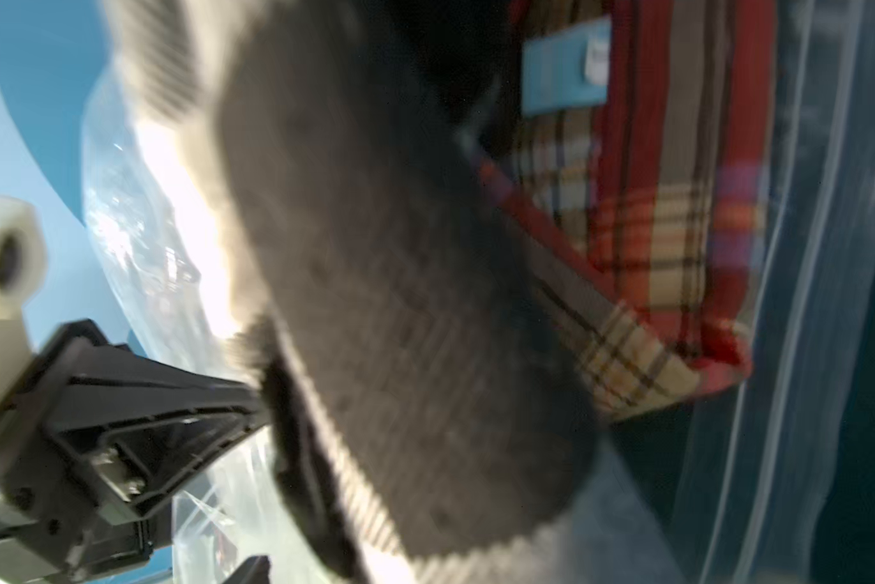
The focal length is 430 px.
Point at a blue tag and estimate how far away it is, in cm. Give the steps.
Position in the image: (563, 57)
Opposite edges: (522, 74), (608, 60)
Span in the image = sqrt((608 - 522)^2 + (74 - 60)^2) = 87 px
Actual span: about 2.4 cm
Distance from the camera = focal length * actual span / span in the image = 430 * 2.4 / 87 = 11.9 cm
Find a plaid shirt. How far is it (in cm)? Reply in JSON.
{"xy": [631, 199], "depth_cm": 10.6}
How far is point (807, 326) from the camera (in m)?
0.097
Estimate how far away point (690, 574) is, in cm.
11.6
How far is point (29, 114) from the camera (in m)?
0.623
